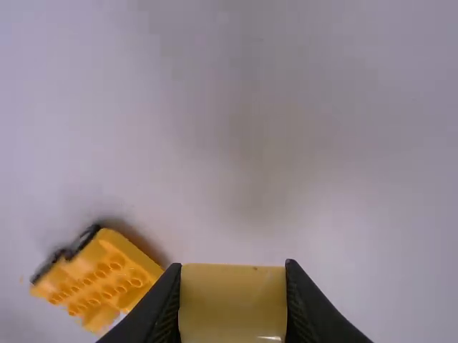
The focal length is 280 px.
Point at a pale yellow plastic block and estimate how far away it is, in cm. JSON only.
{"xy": [231, 304], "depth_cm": 8.1}
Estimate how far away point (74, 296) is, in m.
0.18
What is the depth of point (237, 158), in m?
0.14
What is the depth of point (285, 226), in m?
0.15
